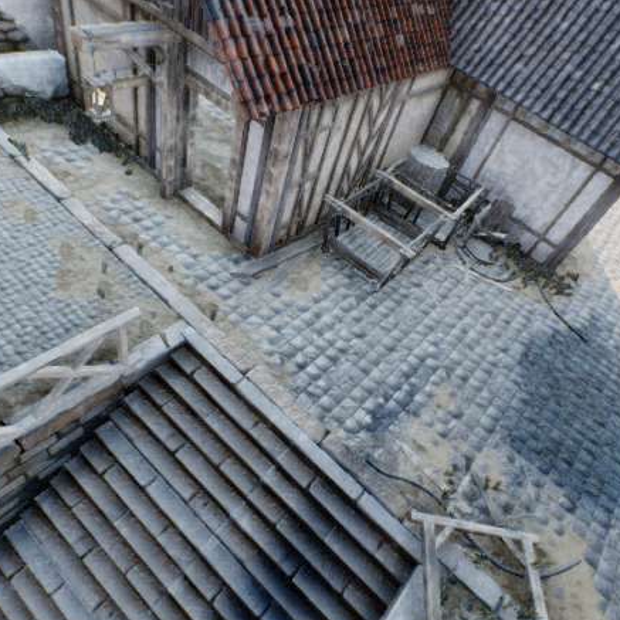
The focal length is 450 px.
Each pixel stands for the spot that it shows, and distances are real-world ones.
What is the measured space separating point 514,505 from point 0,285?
793 centimetres

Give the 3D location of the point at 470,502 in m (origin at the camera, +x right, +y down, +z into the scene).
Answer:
(2.21, 2.66, 6.16)

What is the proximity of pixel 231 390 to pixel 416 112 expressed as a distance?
683 cm

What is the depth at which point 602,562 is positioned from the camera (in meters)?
6.06

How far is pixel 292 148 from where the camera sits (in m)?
6.75

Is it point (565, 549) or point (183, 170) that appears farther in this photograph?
point (183, 170)

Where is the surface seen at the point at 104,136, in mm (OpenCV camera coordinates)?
(-4109, -3466, 9246)

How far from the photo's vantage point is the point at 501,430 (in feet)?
23.3

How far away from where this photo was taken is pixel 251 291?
771 centimetres

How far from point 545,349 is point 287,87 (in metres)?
6.62

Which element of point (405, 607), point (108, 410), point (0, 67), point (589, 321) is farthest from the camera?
point (589, 321)

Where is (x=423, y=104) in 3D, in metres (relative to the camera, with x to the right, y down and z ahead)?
(2.36, -4.26, 9.39)

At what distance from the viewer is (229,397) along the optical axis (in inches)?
256

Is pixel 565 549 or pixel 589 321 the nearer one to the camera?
pixel 565 549

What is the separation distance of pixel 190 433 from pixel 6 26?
8335 millimetres

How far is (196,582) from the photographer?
589 centimetres

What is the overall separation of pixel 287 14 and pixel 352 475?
19.7ft

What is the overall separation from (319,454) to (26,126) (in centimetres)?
847

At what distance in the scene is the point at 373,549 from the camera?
18.4 feet

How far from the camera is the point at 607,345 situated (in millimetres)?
9163

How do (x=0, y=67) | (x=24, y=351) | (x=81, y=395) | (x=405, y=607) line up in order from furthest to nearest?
(x=0, y=67), (x=24, y=351), (x=81, y=395), (x=405, y=607)

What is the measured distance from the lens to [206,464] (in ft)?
20.9

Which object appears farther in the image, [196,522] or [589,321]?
[589,321]
